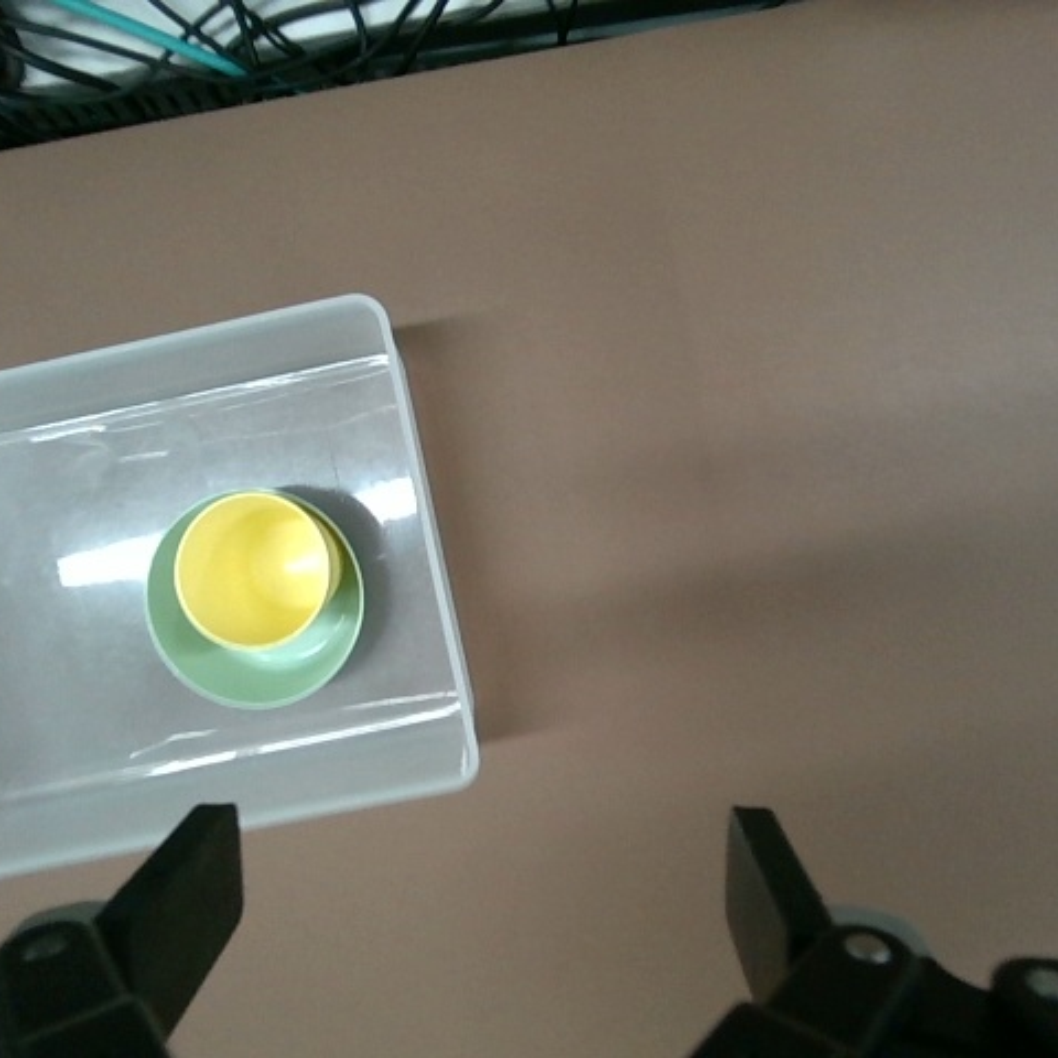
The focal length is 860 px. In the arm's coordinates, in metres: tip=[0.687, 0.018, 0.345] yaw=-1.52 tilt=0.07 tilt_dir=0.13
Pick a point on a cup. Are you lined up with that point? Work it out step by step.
Cup: pixel (256, 567)
Spot straight below the gripper: (526, 635)
Offset right in the image ≈ -0.147 m
Offset up in the image ≈ 0.045 m
Image right, in the arm's axes = (cos(yaw), sin(yaw)) = (cos(-1.52), sin(-1.52)) = (0.051, -0.999)
Image up, in the arm's axes = (-sin(yaw), cos(yaw)) = (0.999, 0.051)
Move = offset right · image right + offset up · image up = -0.147 · (0.051, -0.999) + 0.045 · (0.999, 0.051) = (0.037, 0.149) m
New position = tip + move = (0.687, 0.018) + (0.037, 0.149) = (0.724, 0.167) m
Length of the move = √(0.037² + 0.149²) = 0.154 m
Lined up (within 0.02 m)? 0.154 ≥ 0.02, so no
